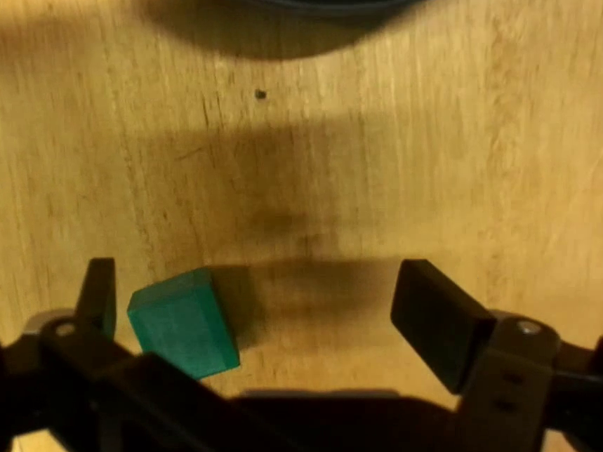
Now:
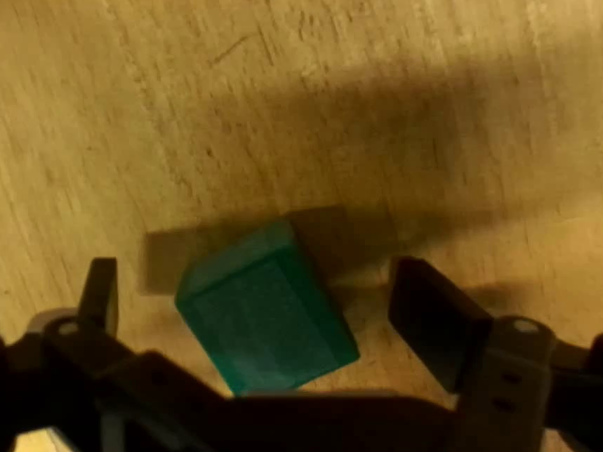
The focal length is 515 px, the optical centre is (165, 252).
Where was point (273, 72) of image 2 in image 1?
[214, 173]
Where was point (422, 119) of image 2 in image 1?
[301, 221]
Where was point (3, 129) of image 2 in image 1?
[25, 172]
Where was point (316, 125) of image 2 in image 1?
[236, 212]
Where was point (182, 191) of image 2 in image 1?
[142, 237]
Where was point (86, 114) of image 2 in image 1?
[86, 174]
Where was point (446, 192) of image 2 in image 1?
[309, 269]
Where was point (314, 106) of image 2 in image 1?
[237, 200]
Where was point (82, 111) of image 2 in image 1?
[84, 172]
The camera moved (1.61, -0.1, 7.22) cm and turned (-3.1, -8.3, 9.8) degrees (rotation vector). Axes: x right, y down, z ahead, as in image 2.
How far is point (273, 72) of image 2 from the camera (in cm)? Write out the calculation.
Match in image 1: (214, 173)
Lens distortion: small
Without the rotation = (214, 173) rotated by (3.1, 8.3, -9.8) degrees = (274, 128)
Shift in y = 128 - 72 = 56 px
Pixels from centre = 128 - 252 = -124 px
Depth = (focal length · move down - pixels from centre · move ahead) / shift = (515 · (-0.1) - (-124) · 7.22) / 56 = (-51.5 - (-895.28)) / 56 = 843.78 / 56 = 15.1 cm
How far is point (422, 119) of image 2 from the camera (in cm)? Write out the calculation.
Match in image 1: (301, 221)
Lens distortion: small
Without the rotation = (301, 221) rotated by (3.1, 8.3, -9.8) degrees = (375, 160)
Shift in x = 375 - 422 = -47 px
Pixels from centre = 375 - 165 = 210 px
Depth = (focal length · move right - pixels from centre · move ahead) / shift = (515 · 1.61 - 210 · 7.22) / (-47) = (829.15 - 1516.2) / (-47) = -687.05 / (-47) = 14.6 cm
